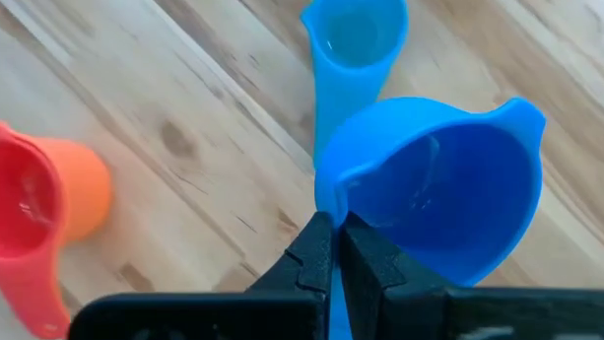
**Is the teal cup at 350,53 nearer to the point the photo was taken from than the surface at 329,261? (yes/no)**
No

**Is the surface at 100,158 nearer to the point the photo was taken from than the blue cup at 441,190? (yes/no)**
No

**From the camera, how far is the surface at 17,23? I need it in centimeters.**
Approx. 25.8 centimeters

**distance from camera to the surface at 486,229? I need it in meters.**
Approx. 0.130 meters

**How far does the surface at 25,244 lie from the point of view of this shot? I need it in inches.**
Approx. 8.6 inches

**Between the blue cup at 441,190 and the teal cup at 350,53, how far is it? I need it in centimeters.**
Approx. 12.0 centimeters

